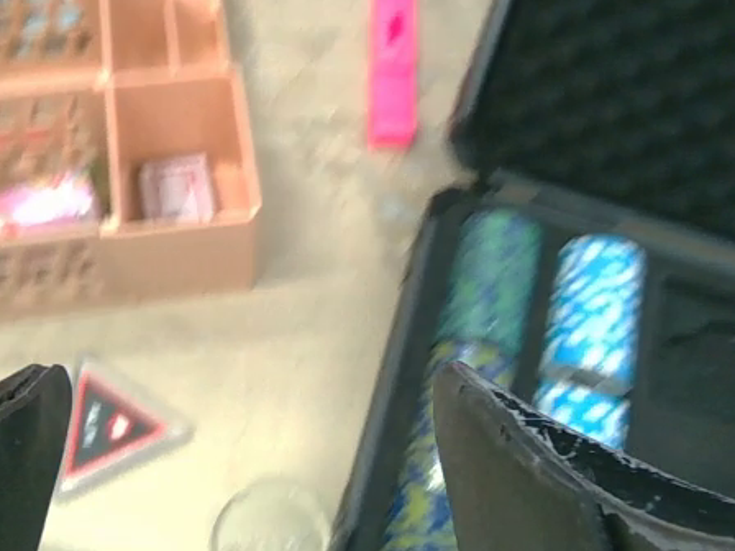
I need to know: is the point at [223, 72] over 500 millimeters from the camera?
no
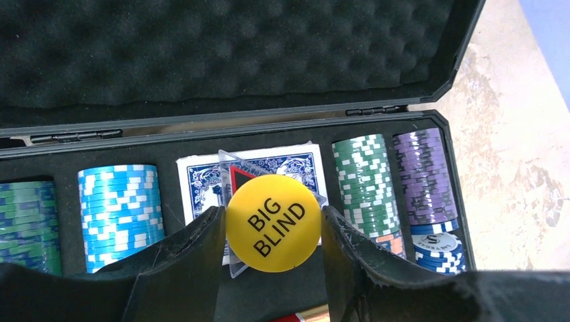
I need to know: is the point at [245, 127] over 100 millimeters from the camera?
yes
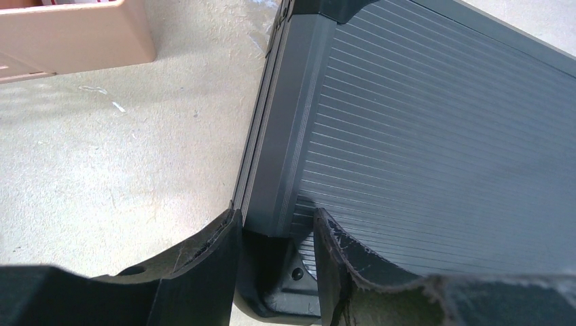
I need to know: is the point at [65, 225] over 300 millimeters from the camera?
no
